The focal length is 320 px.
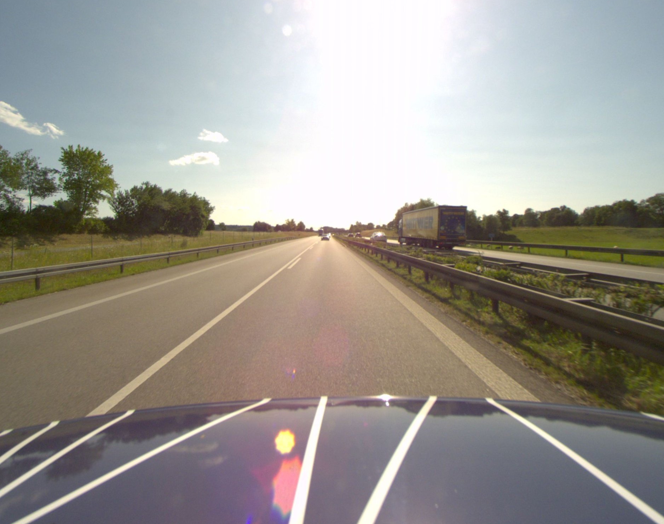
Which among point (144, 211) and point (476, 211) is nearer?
point (476, 211)

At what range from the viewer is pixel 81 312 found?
7.42 meters

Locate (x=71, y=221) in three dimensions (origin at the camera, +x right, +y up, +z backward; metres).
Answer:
(-34.72, 5.46, -41.85)

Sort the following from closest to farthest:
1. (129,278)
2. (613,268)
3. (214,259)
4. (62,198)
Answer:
(129,278), (613,268), (214,259), (62,198)

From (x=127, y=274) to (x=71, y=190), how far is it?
3800cm

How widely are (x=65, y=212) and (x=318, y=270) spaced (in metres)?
46.3

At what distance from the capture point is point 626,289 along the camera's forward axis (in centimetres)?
952

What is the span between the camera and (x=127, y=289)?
10.6 metres

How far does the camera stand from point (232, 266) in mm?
17091

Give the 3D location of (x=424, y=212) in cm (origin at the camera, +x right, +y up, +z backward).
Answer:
(949, 516, -3311)

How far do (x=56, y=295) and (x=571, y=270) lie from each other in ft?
63.7

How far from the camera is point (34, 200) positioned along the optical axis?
36.8 m

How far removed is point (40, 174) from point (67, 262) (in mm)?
29871

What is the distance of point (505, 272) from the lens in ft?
24.3

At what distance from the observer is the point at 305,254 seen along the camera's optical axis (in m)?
24.1

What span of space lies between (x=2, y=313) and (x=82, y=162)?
45.8 m

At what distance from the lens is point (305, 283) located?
10.8 meters

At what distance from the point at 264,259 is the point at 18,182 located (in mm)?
31420

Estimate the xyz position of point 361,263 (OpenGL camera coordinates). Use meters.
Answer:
(1.50, -0.04, -17.00)

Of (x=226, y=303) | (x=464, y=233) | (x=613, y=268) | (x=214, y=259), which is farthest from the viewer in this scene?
(x=464, y=233)

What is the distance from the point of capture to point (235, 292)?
9397 mm

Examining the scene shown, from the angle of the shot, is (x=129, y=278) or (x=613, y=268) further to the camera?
(x=613, y=268)

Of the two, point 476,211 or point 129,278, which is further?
point 476,211
